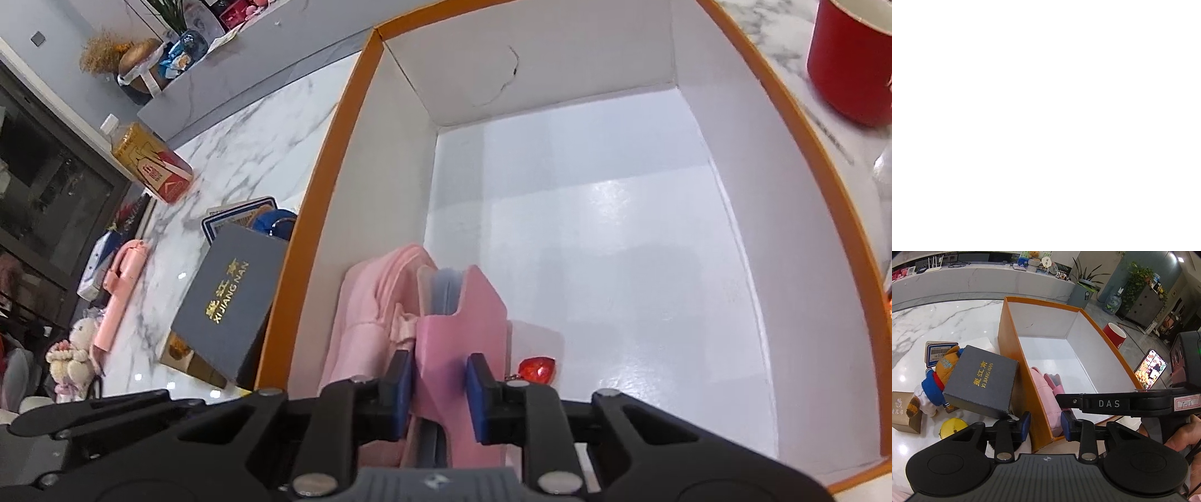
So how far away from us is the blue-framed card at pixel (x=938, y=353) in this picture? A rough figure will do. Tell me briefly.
Close to 18 centimetres.
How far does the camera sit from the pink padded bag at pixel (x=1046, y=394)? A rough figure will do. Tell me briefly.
About 18 centimetres.
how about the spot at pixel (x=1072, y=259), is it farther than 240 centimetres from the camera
no
